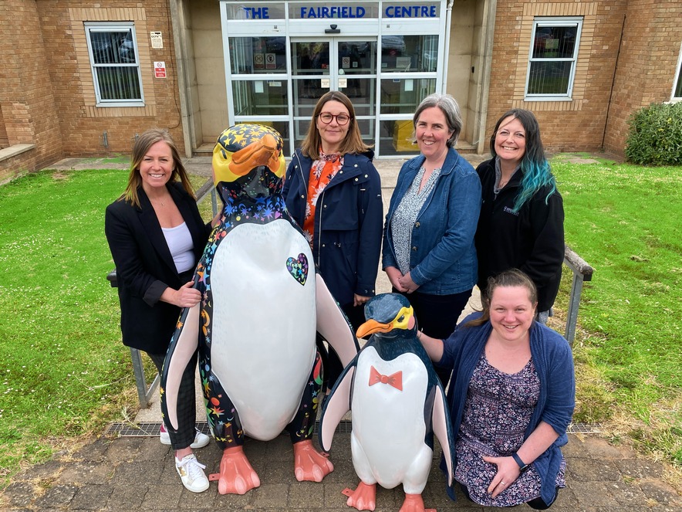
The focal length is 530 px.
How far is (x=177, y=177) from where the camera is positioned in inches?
105

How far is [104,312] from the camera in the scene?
458 cm

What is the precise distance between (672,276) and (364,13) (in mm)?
6438

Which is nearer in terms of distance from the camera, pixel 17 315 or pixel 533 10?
pixel 17 315

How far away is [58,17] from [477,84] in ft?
25.1

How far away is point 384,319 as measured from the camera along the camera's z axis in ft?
6.98

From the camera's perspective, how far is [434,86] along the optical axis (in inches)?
374

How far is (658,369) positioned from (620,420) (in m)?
0.82

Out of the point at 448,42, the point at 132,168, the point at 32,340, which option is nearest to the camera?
the point at 132,168

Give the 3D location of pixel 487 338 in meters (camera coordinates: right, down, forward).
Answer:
(0.66, 0.37, 2.38)

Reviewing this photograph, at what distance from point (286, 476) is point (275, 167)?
159 cm

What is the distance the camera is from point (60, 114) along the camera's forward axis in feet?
32.8

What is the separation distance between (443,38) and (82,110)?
267 inches

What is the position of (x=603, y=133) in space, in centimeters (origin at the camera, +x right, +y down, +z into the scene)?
(518, -240, 1039)

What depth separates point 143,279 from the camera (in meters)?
2.46

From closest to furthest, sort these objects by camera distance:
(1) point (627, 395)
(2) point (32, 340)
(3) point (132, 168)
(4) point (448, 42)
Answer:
(3) point (132, 168)
(1) point (627, 395)
(2) point (32, 340)
(4) point (448, 42)

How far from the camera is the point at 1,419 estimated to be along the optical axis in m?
3.26

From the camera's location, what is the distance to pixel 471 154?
10047 mm

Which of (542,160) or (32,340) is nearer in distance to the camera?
(542,160)

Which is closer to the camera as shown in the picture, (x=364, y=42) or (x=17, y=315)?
(x=17, y=315)

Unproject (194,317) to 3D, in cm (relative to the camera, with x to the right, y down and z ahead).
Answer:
(-66, 28, 236)

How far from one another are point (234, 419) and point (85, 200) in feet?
20.2

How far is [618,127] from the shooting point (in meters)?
9.90
